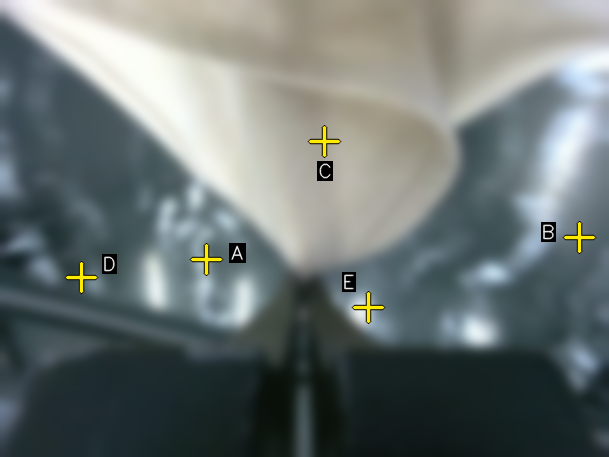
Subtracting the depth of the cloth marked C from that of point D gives 12 cm.
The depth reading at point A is 23 cm.
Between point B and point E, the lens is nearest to point B.
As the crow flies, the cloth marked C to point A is 12 cm.
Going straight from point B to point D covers 30 cm.
